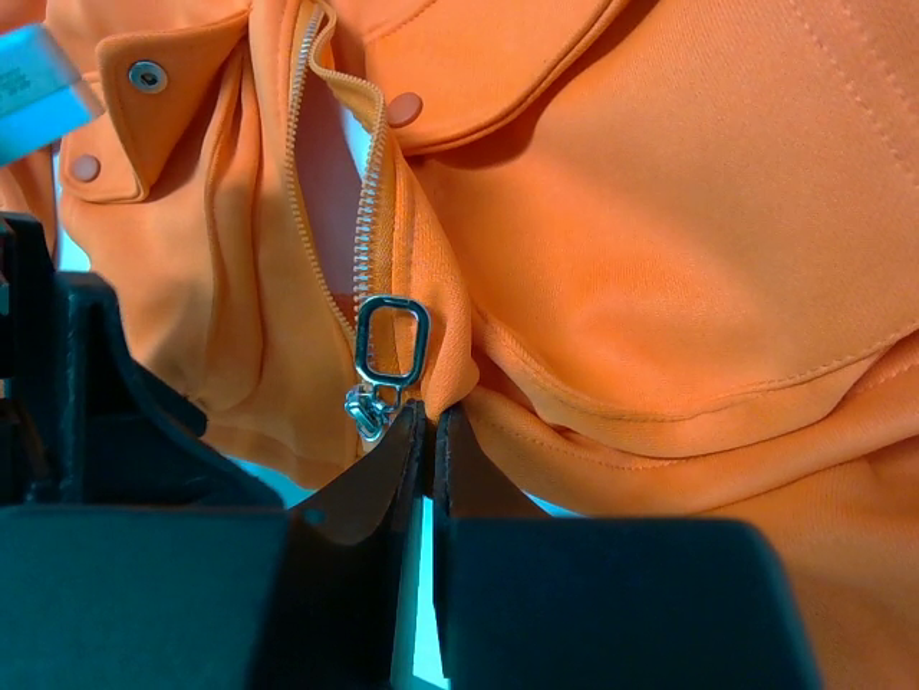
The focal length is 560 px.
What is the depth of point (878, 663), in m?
0.14
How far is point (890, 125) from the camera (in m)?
0.11
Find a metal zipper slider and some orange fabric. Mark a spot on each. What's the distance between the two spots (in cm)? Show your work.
Metal zipper slider: at (371, 413), depth ≈ 14.5 cm
Orange fabric: at (658, 345), depth ≈ 14.2 cm
Difference in the image plane ≈ 7.5 cm
Depth difference = 14.5 - 14.2 = 0.3 cm
Distance = √(difference in the image plane² + depth difference²) = √(7.5² + 0.3²) = 7.5 cm
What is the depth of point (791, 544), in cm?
13.7
